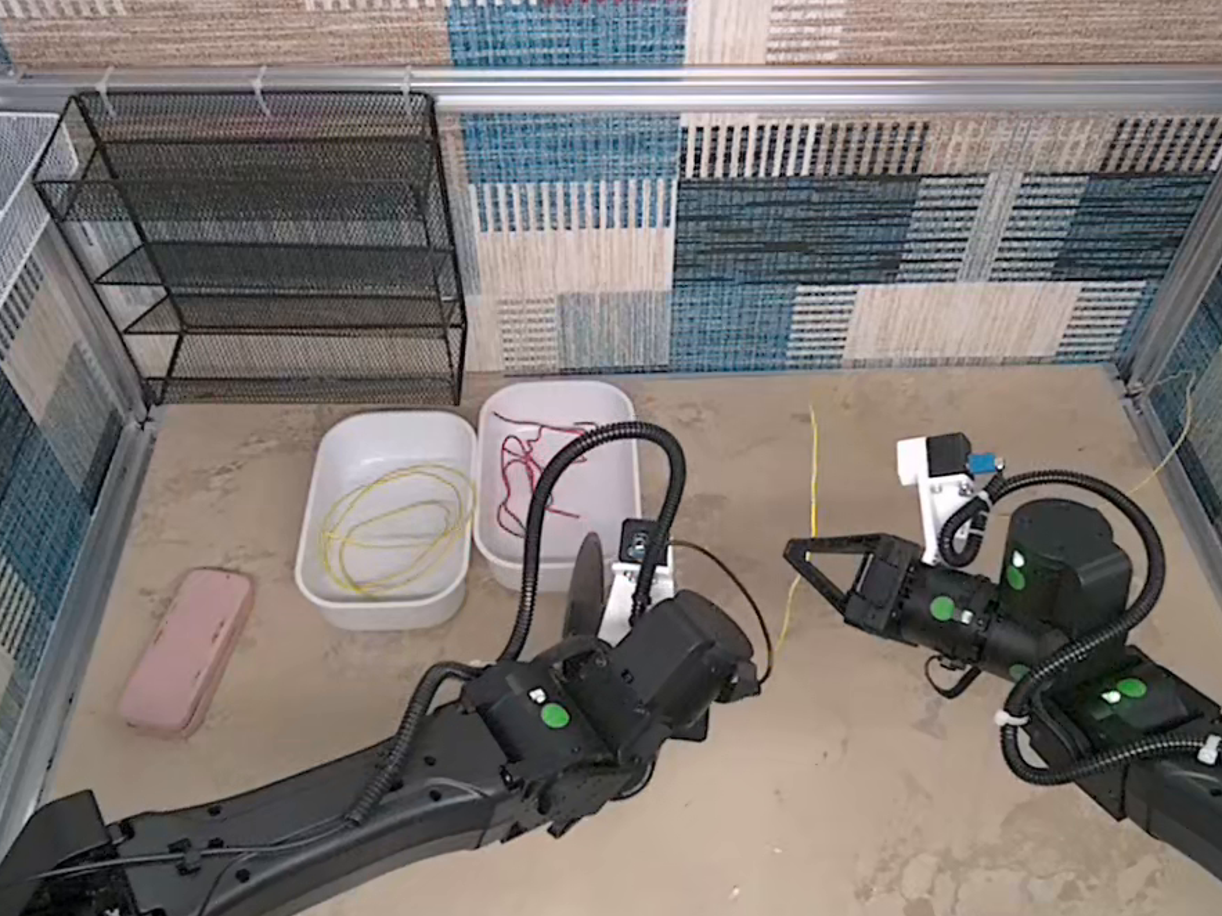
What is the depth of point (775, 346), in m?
1.262
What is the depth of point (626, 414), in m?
1.113
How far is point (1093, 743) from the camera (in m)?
0.596
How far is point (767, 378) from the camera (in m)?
1.281
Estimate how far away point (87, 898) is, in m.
0.489
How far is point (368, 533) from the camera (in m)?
1.099
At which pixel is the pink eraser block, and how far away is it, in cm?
(175, 680), 95.5 cm
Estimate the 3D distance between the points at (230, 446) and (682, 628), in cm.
77.0
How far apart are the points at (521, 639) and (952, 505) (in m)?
0.311
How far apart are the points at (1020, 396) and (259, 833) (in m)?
1.042
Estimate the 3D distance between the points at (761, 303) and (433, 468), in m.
0.426
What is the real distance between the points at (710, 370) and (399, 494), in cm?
42.6
